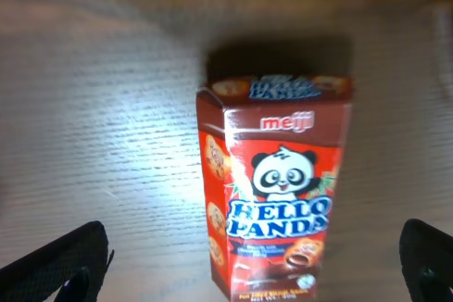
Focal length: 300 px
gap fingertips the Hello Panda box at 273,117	5.8cm
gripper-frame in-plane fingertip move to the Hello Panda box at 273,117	right by 1.1cm; up by 2.2cm
